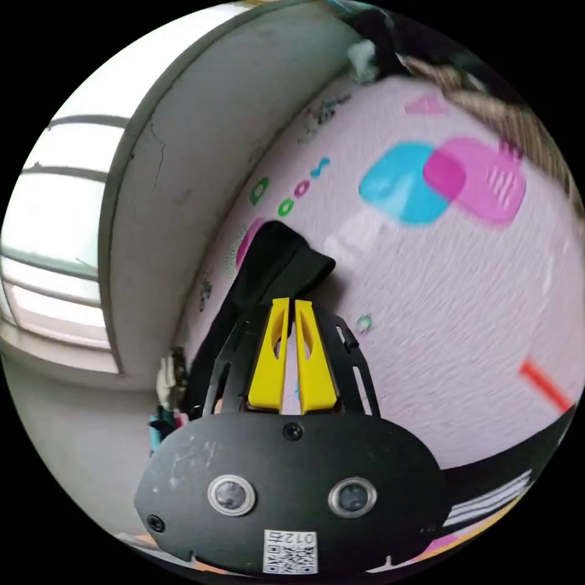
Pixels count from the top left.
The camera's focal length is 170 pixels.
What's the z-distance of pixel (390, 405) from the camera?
5.2 inches
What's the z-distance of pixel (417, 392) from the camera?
4.7 inches
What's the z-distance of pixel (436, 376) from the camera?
4.4 inches
